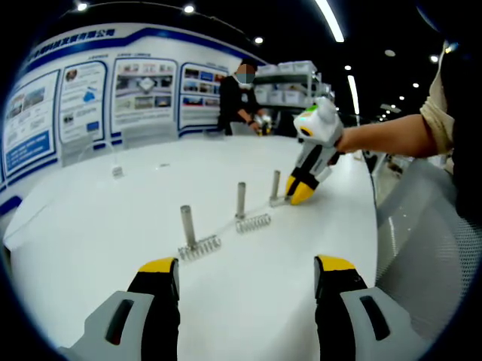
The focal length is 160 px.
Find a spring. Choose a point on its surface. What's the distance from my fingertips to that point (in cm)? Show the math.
Where the fingertips would meet: at (248, 259), depth ≈ 11.6 cm
Spring: at (248, 225), depth ≈ 22.9 cm
Forward = object depth − fingertip depth = 22.9 − 11.6 = 11.3 cm
Right of the fingertips ≈ 0.4 cm
Down from the fingertips ≈ 0.1 cm
Straight-line distance = √(forward² + right² + down²) = √(11.3² + 0.4² + 0.1²) = 11.3 cm
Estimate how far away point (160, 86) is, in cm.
161.8
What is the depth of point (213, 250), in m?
0.183
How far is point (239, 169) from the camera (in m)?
0.487
